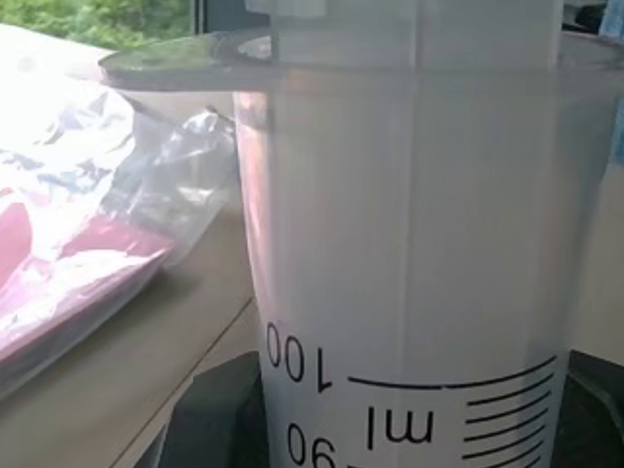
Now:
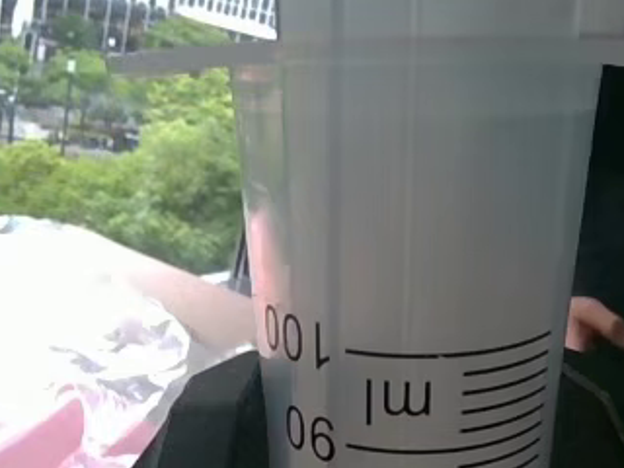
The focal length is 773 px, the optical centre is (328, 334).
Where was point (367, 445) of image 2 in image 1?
moved
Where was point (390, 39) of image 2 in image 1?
moved
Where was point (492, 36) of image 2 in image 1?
moved
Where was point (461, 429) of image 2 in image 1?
moved
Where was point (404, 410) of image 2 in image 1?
moved
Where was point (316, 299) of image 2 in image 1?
moved
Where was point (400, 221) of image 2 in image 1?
moved
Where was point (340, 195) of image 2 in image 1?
moved
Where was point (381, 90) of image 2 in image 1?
moved
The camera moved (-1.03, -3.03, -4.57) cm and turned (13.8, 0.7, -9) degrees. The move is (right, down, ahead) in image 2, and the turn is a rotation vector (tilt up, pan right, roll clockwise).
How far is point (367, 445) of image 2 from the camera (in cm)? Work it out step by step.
Match in image 1: it moved, so can't triangulate
Depth ≈ 7.6 cm
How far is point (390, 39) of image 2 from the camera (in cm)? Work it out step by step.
Match in image 1: it moved, so can't triangulate
Depth ≈ 6.5 cm
